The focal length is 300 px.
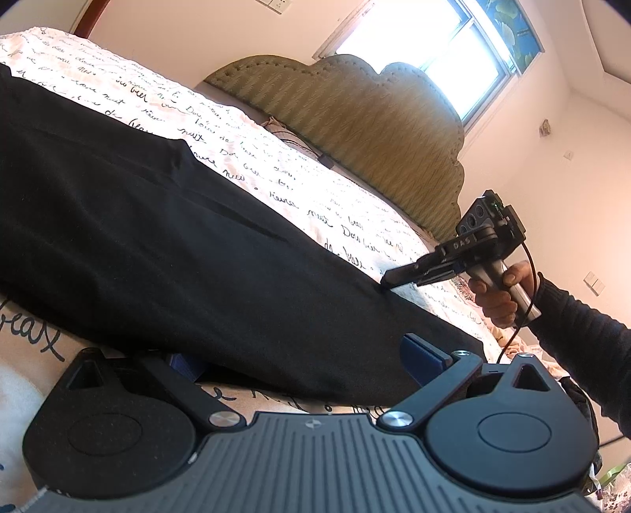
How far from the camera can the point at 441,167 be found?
1803 millimetres

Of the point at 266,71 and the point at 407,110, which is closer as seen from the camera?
the point at 266,71

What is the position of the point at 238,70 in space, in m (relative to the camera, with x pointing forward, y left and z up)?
(1.150, 0.324, 0.943)

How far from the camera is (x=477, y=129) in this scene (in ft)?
5.55

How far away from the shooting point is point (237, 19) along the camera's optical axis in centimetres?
100.3

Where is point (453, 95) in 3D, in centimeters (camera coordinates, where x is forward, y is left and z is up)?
(160.6, -101.5, 119.6)

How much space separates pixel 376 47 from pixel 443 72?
1.756ft

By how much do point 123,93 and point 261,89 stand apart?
115.8 cm

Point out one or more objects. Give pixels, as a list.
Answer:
- dark knit sleeve [584, 343]

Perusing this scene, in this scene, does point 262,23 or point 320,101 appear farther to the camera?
point 320,101

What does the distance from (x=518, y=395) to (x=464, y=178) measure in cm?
229.3

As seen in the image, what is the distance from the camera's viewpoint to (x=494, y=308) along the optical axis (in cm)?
38.0

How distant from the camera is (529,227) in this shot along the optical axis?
1.83 metres

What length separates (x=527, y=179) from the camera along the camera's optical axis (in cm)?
191.1

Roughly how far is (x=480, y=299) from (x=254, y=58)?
1384mm

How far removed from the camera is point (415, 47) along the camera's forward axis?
1351mm

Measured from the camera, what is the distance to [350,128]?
147.9cm
